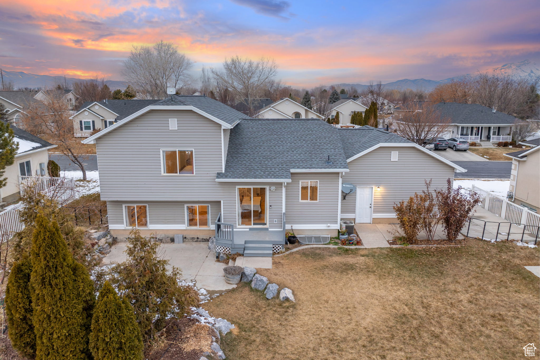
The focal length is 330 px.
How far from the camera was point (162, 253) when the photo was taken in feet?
47.8

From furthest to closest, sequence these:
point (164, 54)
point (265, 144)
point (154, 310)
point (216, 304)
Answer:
point (164, 54) > point (265, 144) > point (216, 304) > point (154, 310)

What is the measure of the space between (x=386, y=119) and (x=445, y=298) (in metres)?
55.6

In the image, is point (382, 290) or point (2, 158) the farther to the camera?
point (2, 158)

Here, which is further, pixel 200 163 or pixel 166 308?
pixel 200 163

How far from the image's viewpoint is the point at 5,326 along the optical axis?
8602 millimetres

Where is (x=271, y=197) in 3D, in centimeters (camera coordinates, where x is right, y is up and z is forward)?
(6, -83, 1538)

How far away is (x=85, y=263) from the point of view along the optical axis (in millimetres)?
8625

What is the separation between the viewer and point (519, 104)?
59500 mm

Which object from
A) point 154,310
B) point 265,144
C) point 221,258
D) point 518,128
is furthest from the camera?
point 518,128

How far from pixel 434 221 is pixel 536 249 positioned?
412 cm

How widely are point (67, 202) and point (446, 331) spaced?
65.8ft

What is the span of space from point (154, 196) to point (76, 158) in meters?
14.0

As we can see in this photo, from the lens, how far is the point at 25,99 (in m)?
52.9

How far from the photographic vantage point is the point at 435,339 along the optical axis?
9055mm

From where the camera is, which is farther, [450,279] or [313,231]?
[313,231]

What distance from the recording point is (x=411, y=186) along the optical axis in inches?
676

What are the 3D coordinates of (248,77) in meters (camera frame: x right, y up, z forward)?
(-4.17, 19.61, 62.94)

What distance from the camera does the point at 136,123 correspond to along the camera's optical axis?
14398mm

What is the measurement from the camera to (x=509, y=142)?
41.6 meters

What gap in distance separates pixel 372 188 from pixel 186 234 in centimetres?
979

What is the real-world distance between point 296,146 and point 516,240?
11152 mm

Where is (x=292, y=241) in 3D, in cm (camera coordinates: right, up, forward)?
(104, -288, 1532)
